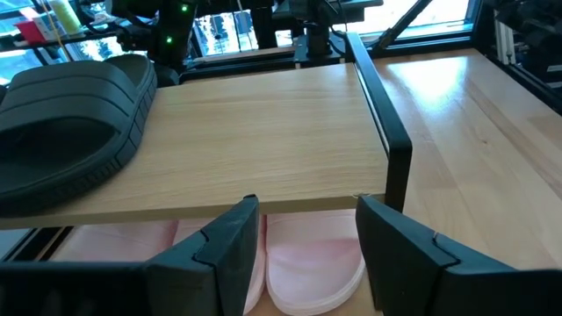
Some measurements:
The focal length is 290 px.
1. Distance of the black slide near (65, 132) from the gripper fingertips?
The fingertips are 0.228m from the black slide near (65, 132).
